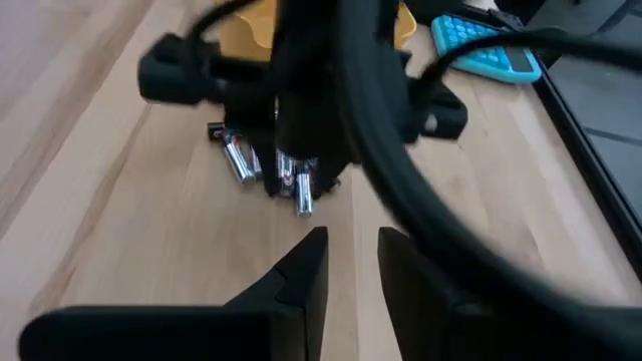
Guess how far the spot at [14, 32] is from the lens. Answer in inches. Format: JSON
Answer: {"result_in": 11.8}
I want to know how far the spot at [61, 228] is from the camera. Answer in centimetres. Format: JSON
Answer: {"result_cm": 21.5}
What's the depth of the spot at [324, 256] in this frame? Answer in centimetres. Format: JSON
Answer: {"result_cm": 8.3}
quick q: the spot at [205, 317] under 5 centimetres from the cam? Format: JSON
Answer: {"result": true}
